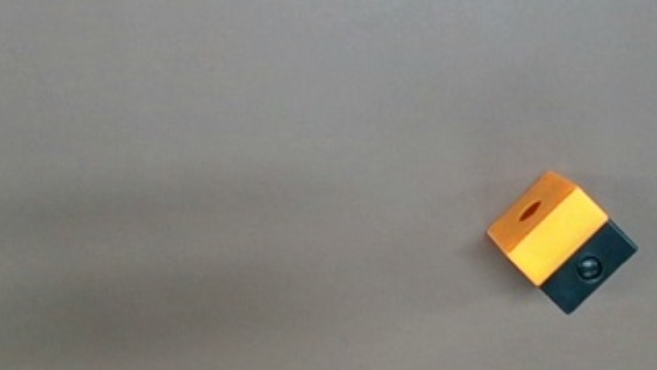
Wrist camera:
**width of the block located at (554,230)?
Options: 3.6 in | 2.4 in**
3.6 in

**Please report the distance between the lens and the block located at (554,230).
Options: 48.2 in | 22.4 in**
22.4 in

